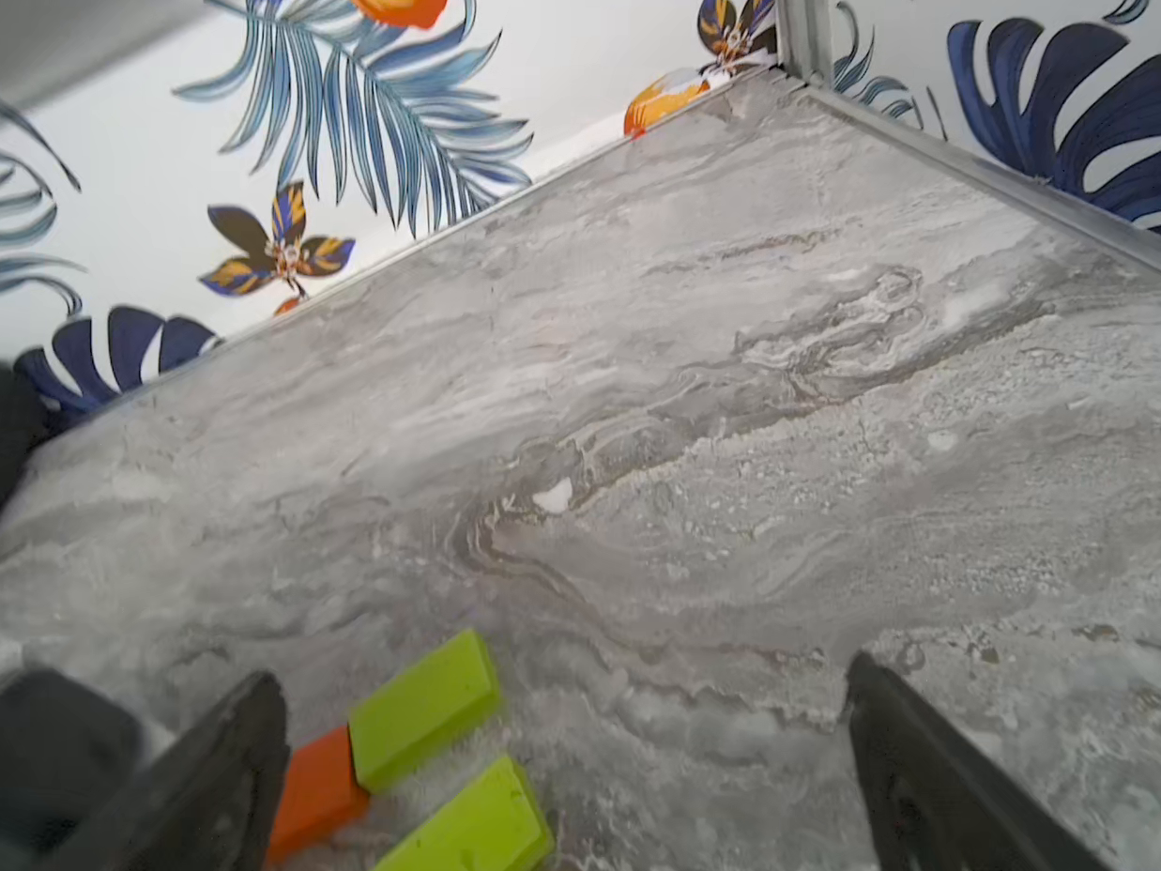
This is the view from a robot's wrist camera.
How wide is the lime-green block at (x=441, y=697), for grasping purposes? -> 3.4 centimetres
What's the z-distance of the lime-green block at (x=441, y=697) from the camera? -> 25.8 centimetres
